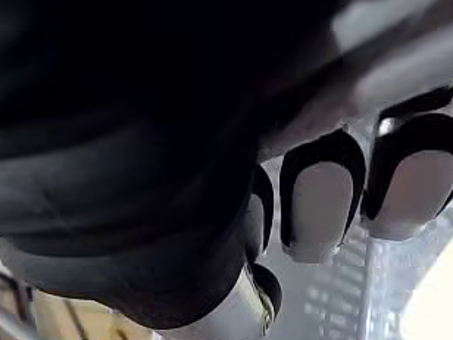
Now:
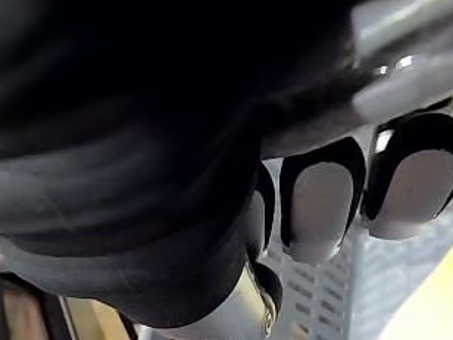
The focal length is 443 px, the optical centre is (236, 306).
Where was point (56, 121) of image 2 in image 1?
on the gripper
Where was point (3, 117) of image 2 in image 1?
on the gripper
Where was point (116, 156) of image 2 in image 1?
on the gripper
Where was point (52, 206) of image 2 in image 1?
on the gripper
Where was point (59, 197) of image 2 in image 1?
on the gripper
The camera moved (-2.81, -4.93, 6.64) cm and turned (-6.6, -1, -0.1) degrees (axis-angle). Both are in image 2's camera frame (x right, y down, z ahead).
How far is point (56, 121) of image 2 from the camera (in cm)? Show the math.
Match in image 1: it moves with the camera, so can't triangulate
Depth ≈ 5.0 cm
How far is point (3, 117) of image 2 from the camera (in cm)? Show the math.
Match in image 1: it moves with the camera, so can't triangulate
Depth ≈ 4.9 cm
